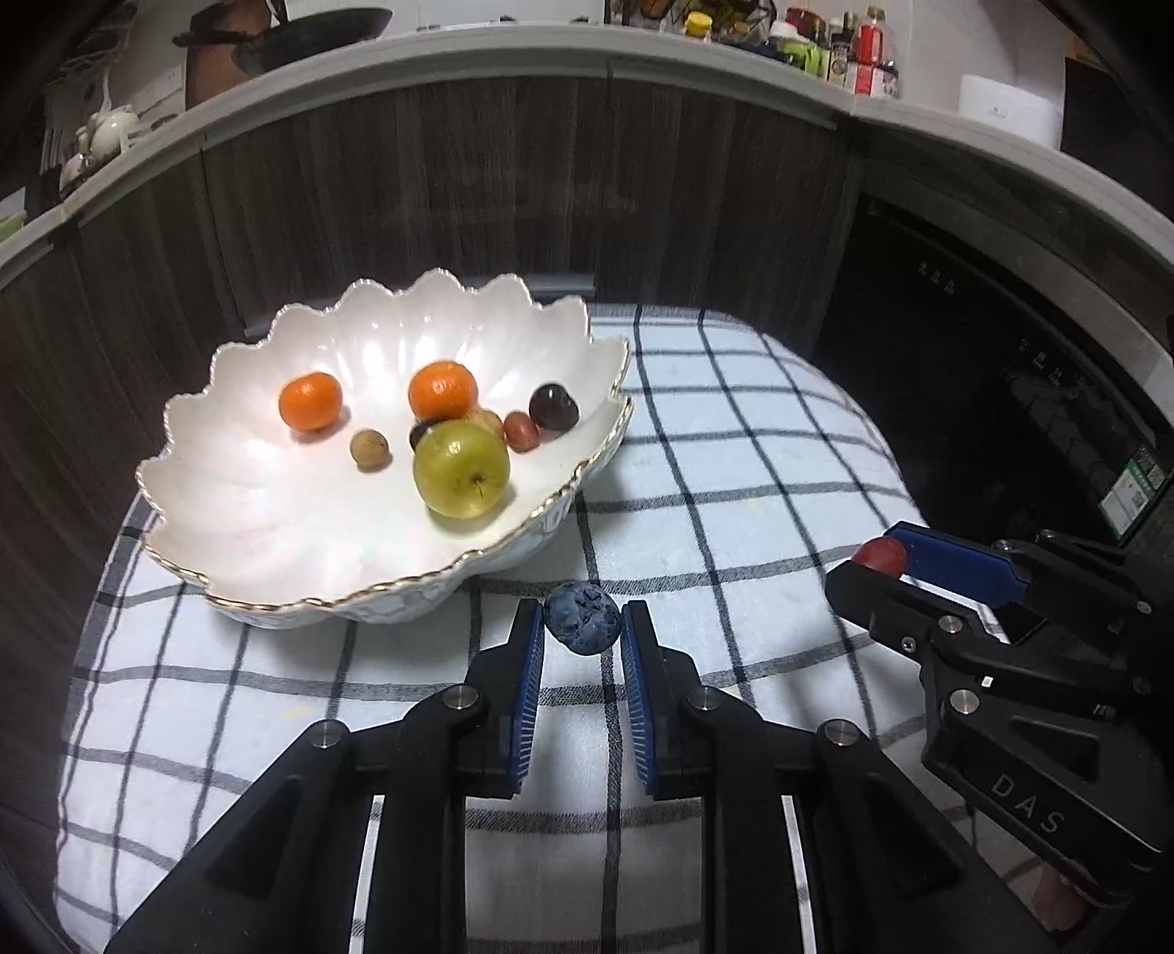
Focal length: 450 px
1. Measure the dark blue wrinkled round fruit near <580, 614> to the green fruit near <462, 461>, straight line.
(A) 19.0 cm (B) 33.1 cm (C) 6.3 cm (D) 10.9 cm
(D)
2. How wide is the green fruit near <462, 461>, so I know how far to open the claw?
(A) 2.9 cm (B) 7.2 cm (C) 4.6 cm
(C)
3. Is the dark blue wrinkled round fruit near <580, 614>'s width bigger than 1 cm?
(A) No (B) Yes
(B)
